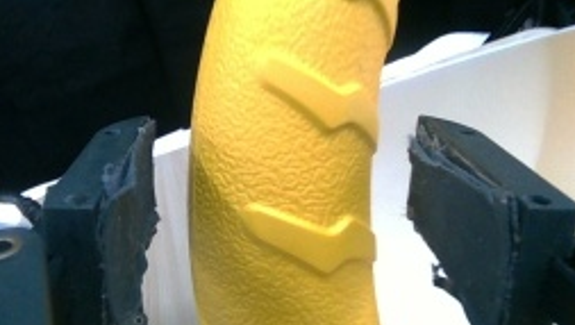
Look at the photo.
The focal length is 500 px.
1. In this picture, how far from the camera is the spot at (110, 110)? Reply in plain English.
It's 47.6 inches away.
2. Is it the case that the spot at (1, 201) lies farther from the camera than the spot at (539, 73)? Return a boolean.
False
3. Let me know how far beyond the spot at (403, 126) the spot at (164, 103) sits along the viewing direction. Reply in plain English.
The spot at (164, 103) is farther by 39.6 inches.
